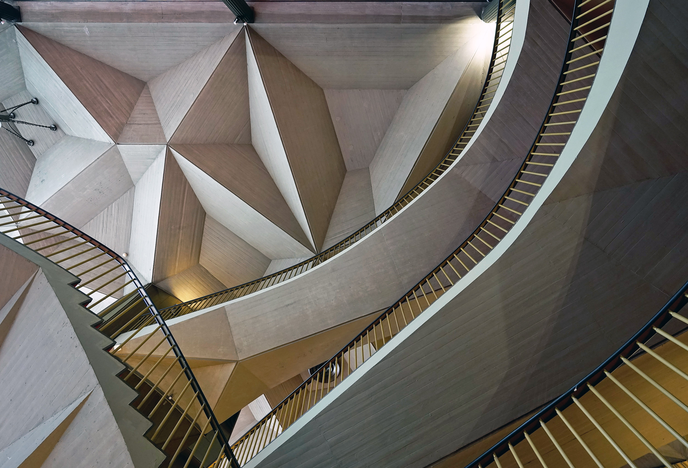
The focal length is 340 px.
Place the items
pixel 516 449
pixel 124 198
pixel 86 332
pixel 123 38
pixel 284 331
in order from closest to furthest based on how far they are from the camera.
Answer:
pixel 86 332 → pixel 516 449 → pixel 284 331 → pixel 123 38 → pixel 124 198

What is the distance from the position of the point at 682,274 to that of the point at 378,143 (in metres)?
8.55

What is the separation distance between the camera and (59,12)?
328 inches

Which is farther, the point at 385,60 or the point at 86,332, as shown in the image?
the point at 385,60

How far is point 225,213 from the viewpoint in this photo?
11.4 m

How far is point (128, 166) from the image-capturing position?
10.4 meters

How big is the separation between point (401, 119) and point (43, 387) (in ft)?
32.5

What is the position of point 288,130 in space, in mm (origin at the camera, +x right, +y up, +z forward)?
(-1585, 2946, 9586)

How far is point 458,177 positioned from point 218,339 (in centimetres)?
621

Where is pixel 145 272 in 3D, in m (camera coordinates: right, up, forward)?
(-6.37, -1.24, 10.85)

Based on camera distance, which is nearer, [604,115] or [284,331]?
[604,115]

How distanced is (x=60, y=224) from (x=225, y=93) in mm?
6113

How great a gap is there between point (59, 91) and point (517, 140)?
1171 centimetres

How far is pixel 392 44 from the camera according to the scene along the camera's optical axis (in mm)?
9031

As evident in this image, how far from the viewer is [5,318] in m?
3.51

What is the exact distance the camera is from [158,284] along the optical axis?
11.1 meters

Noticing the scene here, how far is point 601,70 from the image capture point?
3357 mm

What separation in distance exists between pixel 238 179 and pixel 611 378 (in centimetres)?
1007

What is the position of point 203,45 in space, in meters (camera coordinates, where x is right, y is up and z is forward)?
(-3.74, 5.02, 8.97)

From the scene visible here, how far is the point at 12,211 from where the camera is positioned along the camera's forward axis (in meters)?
10.3

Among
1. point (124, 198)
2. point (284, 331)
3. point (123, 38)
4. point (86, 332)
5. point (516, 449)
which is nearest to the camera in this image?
point (86, 332)

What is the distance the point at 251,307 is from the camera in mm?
7551

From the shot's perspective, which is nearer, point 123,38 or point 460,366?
point 460,366
